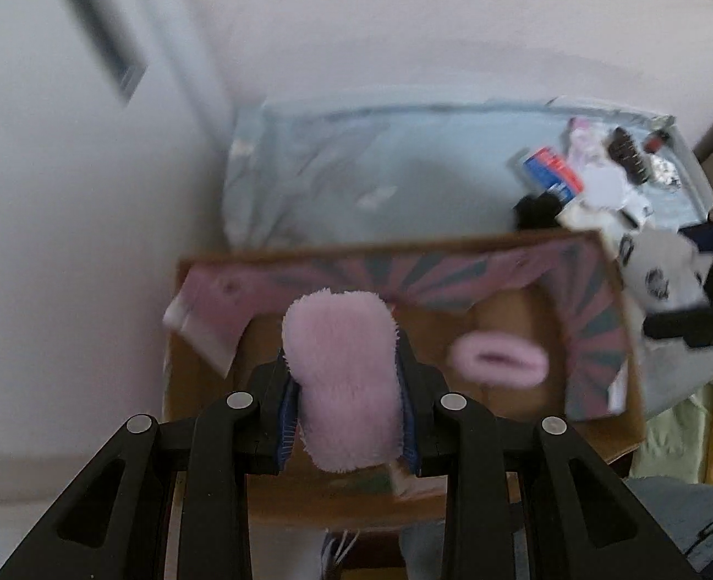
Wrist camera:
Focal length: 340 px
From the camera, how far is the box @ (601, 268)?
=> Around 8.3 in.
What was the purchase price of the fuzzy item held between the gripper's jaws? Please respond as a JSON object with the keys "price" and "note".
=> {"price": null, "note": "The purchase price cannot be determined from the photograph."}
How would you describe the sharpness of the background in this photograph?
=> The background appears soft and somewhat blurred.
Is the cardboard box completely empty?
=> No, there is a fuzzy ring-shaped item lying inside the box.
Kindly provide the distance between the point at (267, 297) and the point at (603, 263).
=> Around 10.6 in.
